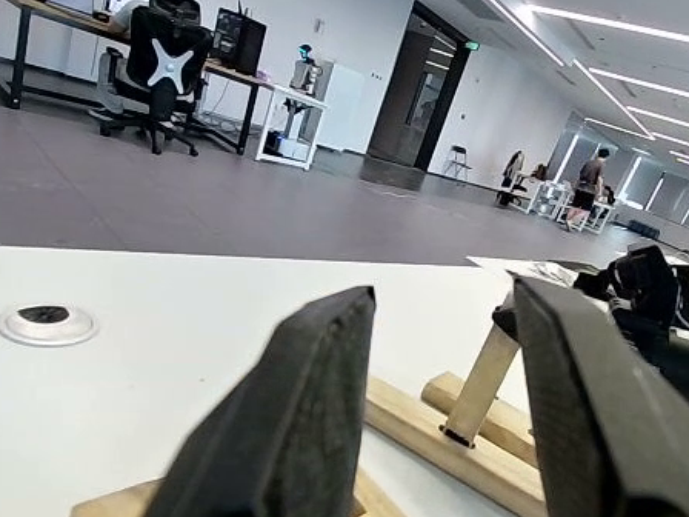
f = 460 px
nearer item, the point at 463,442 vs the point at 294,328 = The point at 294,328.
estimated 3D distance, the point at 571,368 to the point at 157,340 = 38 cm.
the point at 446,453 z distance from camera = 32 cm.
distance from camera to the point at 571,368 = 6 cm.
